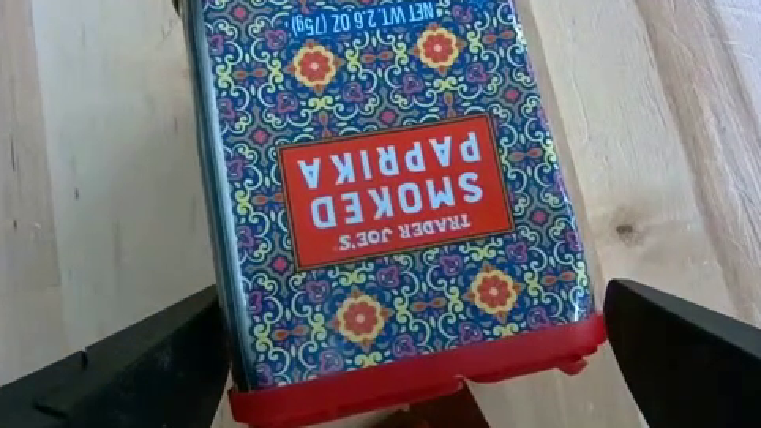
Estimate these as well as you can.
Query: With depth held fixed, what translation aligns the gripper with the smoked paprika tin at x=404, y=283?
Result: left by 0.7cm and up by 1.8cm
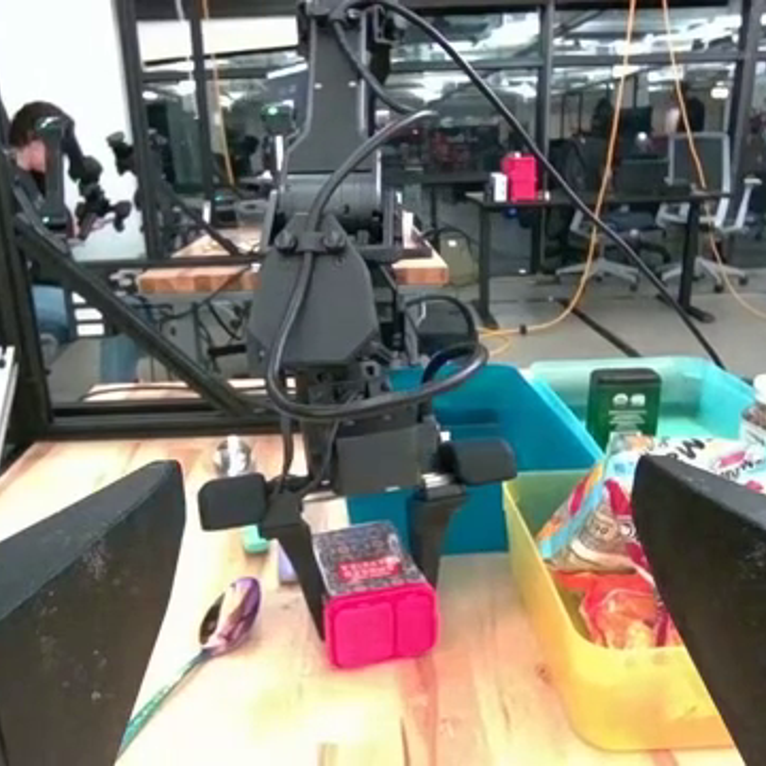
Query: With depth held fixed, what translation aligns the gripper with the yellow bin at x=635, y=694?
Result: right by 11.9cm and down by 19.7cm
